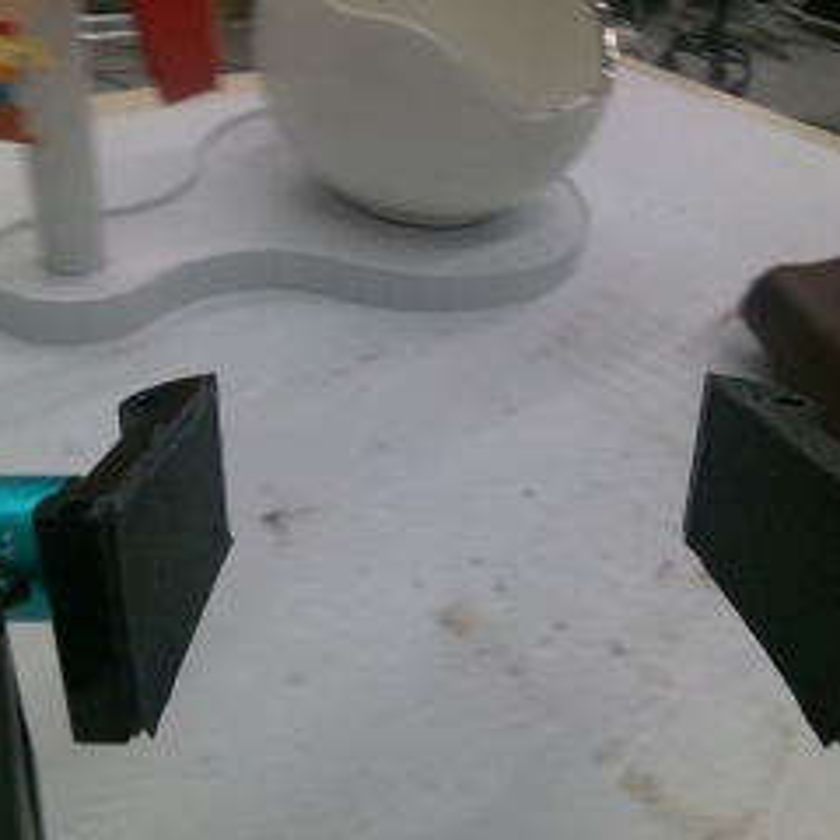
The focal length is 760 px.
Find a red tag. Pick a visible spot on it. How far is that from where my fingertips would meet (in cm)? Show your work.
Where the fingertips would meet: at (457, 470), depth ≈ 11.4 cm
Red tag: at (187, 40), depth ≈ 19.1 cm
Ahead = object depth - fingertip depth = 19.1 - 11.4 = 7.7 cm
Right of the fingertips ≈ -6.2 cm
Down from the fingertips ≈ -10.4 cm
Total distance = √(ahead² + right² + down²) = √(7.7² + (-6.2)² + (-10.4)²) = 14.3 cm
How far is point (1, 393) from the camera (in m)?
0.213
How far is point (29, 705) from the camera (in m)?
0.145
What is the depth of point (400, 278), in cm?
26.9
